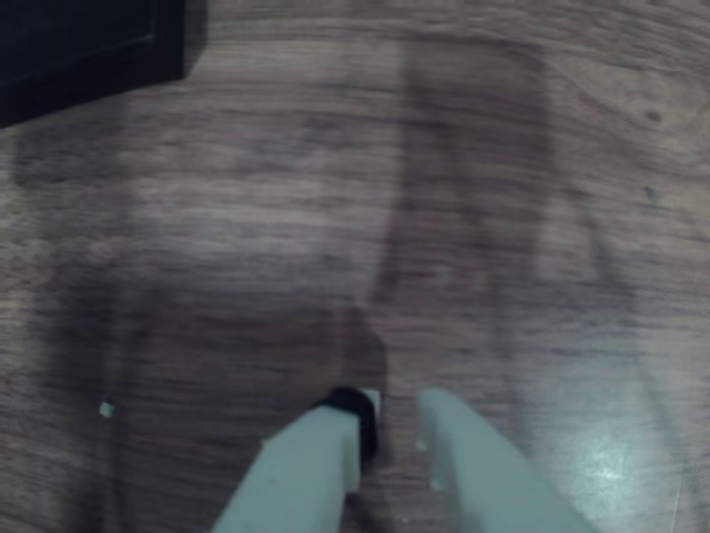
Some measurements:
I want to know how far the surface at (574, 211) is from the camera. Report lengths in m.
0.127
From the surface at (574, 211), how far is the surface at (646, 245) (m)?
0.025
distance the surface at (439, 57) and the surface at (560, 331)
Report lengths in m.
0.084
